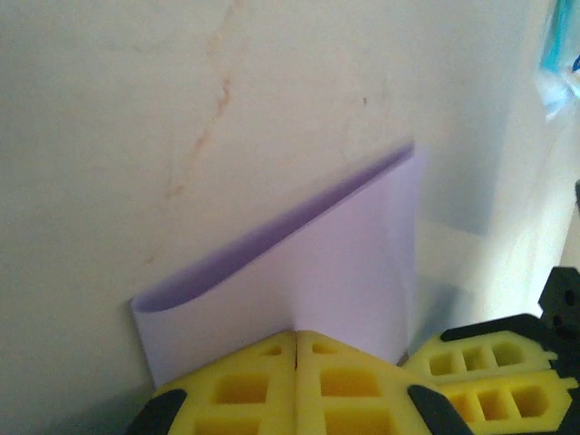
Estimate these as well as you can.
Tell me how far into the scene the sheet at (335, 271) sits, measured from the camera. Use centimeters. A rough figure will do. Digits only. 10
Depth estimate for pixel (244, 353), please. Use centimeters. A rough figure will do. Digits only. 8
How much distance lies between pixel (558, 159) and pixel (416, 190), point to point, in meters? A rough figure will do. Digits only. 0.27
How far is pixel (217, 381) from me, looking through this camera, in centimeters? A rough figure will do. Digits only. 7
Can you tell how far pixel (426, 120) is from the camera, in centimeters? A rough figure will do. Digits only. 12
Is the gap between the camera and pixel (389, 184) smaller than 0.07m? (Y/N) N
